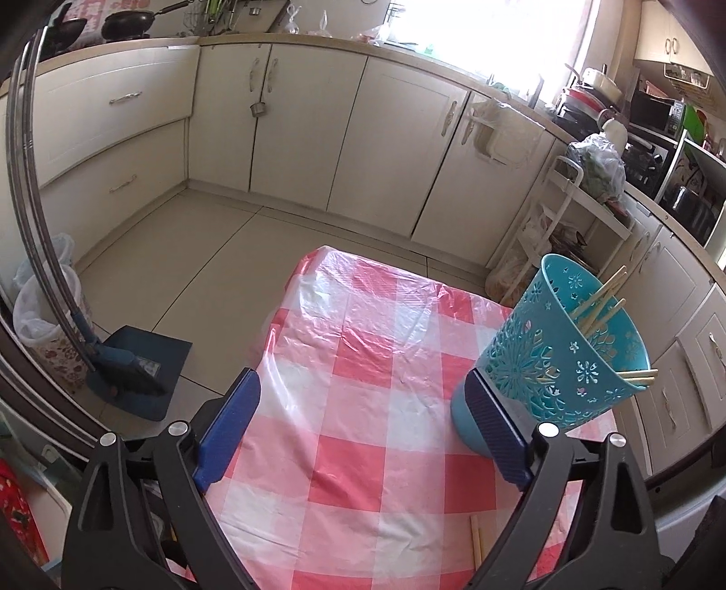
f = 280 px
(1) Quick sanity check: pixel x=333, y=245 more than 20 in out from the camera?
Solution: yes
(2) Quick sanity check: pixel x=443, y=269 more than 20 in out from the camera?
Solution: yes
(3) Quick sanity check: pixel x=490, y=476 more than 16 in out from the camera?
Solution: no
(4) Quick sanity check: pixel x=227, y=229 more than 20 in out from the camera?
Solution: yes
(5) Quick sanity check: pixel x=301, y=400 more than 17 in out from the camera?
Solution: no
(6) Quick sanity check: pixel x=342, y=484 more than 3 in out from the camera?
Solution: yes
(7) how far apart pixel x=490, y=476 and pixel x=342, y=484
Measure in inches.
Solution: 5.5 in
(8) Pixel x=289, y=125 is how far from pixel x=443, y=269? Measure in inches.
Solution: 34.7 in
